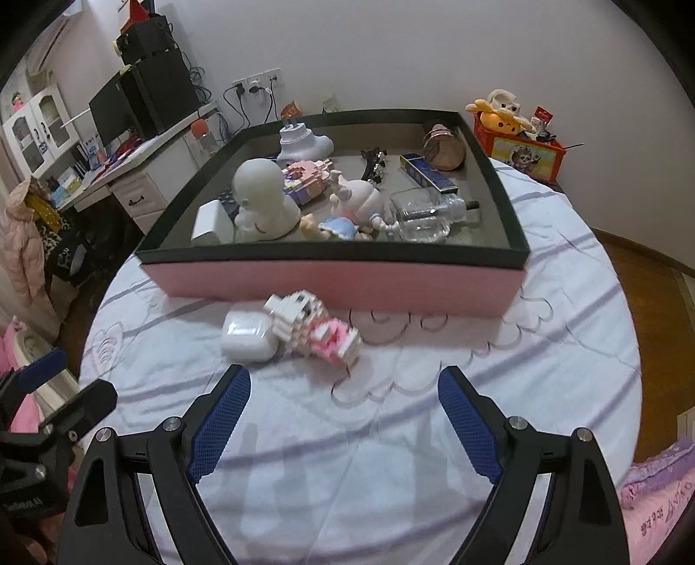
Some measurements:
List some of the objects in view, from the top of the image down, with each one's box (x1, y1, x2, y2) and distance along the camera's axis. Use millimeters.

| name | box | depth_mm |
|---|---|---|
| orange plush toy | [466, 89, 536, 135] | 569 |
| pink box | [136, 110, 529, 317] | 124 |
| red toy basket | [474, 113, 566, 185] | 651 |
| white cabinet | [109, 136, 199, 234] | 764 |
| white figurine | [233, 159, 301, 243] | 200 |
| pink white block figurine | [283, 160, 334, 206] | 226 |
| white figurine | [330, 170, 387, 233] | 180 |
| clear glass bottle | [391, 188, 479, 243] | 188 |
| pink white block figurine | [264, 290, 362, 366] | 136 |

